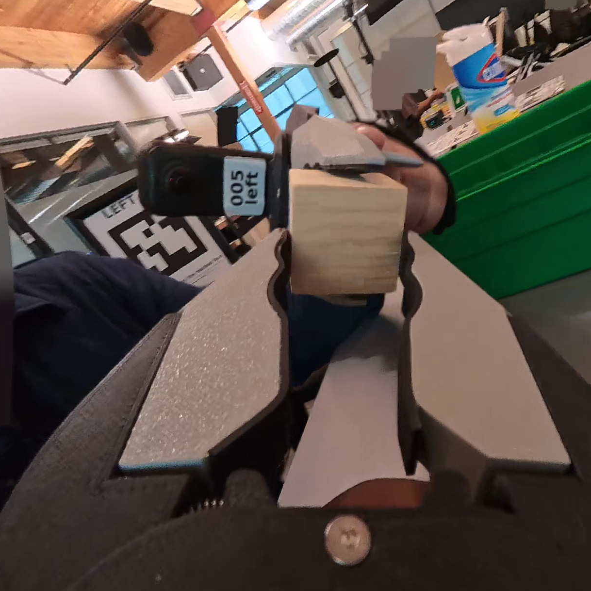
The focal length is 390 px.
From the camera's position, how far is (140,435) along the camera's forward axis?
72 millimetres

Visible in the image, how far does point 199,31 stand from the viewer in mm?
4921

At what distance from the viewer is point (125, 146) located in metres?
5.017

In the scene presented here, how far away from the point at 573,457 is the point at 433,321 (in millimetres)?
37

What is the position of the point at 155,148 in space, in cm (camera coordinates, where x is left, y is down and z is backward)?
(7.9, -8.8, -23.7)

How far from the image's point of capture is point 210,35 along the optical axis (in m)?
4.867

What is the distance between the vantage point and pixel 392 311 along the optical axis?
0.422m

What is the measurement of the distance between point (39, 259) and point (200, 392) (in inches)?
16.88

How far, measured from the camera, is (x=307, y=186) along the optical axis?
123mm

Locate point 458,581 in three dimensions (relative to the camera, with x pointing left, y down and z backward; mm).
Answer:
(-20, 33, -46)

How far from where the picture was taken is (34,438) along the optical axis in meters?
0.336

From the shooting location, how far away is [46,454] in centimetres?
7.1

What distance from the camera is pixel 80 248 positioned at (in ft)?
13.570

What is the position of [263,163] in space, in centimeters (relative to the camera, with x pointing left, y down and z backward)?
(1.9, -9.3, -26.9)

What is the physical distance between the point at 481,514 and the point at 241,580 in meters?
0.031
